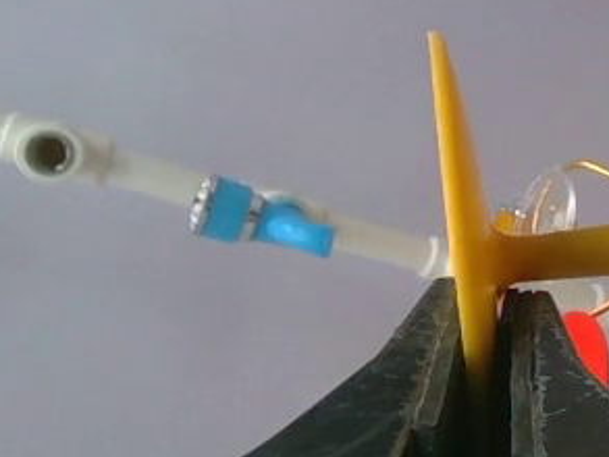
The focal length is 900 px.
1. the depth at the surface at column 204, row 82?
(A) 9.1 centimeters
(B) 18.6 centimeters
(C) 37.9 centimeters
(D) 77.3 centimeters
D
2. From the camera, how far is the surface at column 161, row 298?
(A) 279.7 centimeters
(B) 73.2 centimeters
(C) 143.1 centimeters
B
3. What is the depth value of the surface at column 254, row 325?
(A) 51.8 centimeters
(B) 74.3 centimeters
B
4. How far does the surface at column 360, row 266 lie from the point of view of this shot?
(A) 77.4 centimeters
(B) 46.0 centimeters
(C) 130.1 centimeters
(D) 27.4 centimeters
A
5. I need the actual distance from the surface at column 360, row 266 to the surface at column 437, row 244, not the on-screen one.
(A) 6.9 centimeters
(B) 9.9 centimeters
B
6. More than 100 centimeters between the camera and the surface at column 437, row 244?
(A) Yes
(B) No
B
